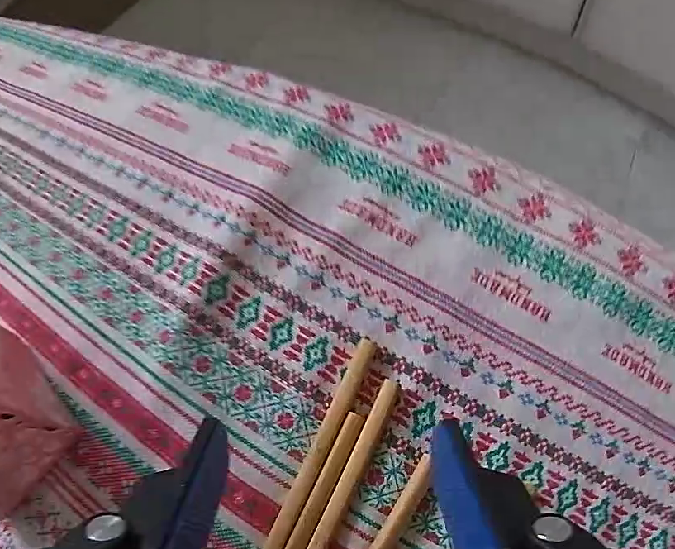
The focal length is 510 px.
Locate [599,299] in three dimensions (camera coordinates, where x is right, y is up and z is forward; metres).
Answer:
(0.121, -0.010, 0.214)

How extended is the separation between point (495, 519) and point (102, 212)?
0.24m

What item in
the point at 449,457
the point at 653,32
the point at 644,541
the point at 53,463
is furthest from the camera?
the point at 653,32

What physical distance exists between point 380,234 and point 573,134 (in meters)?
0.57

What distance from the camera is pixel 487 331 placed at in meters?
0.21

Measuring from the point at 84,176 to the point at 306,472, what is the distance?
200 millimetres

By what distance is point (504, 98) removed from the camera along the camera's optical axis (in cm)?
68.9

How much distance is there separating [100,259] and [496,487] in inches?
8.55

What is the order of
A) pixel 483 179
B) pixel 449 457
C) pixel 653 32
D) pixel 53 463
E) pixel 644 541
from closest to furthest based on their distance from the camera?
pixel 449 457 → pixel 644 541 → pixel 53 463 → pixel 483 179 → pixel 653 32

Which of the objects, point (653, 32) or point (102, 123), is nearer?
point (102, 123)

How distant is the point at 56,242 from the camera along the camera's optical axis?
0.24 m

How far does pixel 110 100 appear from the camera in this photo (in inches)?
11.17

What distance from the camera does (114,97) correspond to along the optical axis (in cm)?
28.4

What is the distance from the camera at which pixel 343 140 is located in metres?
0.26

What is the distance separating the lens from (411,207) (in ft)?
0.79

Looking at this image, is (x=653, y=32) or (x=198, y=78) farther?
(x=653, y=32)

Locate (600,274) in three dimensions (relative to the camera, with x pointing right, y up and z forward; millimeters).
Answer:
(125, 2, 220)

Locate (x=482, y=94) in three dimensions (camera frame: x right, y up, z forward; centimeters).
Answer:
(21.1, 26.4, 69.2)

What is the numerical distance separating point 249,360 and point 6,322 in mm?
137

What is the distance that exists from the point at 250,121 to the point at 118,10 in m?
0.81

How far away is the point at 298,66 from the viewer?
725 millimetres

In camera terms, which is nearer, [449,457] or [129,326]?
[449,457]

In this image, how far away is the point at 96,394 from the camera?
208 millimetres
